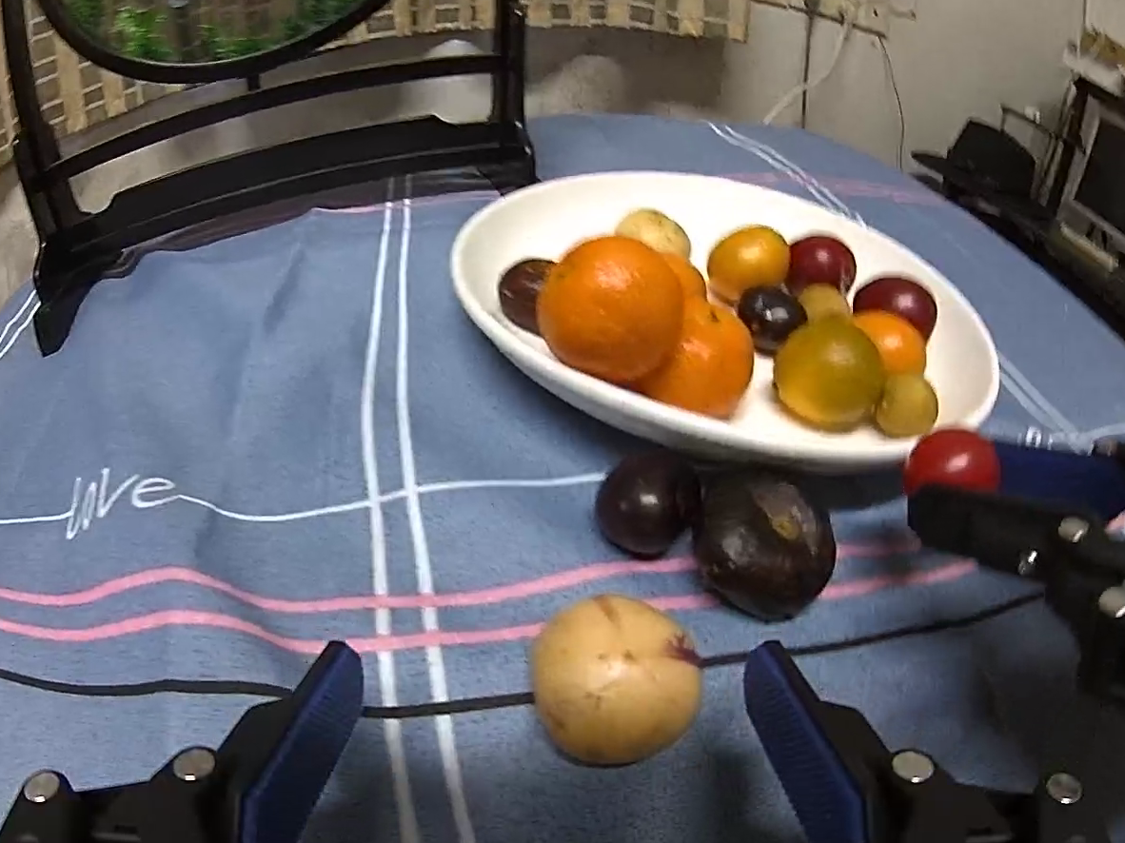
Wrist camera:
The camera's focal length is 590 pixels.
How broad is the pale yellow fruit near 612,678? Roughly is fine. approximately 4 centimeters
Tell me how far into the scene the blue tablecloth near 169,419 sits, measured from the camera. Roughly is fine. approximately 21 centimeters
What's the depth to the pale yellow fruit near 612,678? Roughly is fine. approximately 12 centimeters
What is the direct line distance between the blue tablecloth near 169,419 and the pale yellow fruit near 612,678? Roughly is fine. approximately 21 centimeters
